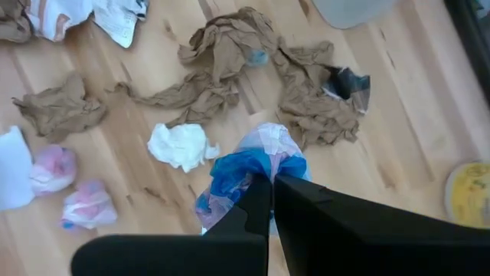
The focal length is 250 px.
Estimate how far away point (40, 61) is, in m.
0.288
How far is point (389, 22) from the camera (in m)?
0.367
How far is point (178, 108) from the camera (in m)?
0.303
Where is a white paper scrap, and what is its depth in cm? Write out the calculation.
Pixel: (16, 158)
Edge pixels: (17, 126), (17, 207)
Size in the image = 207 − 126 = 81 px
Physical size ≈ 9.0 cm
Distance from the camera = focal length × physical size ÷ size in the image = 250 × 9.0 ÷ 81 = 27.8 cm
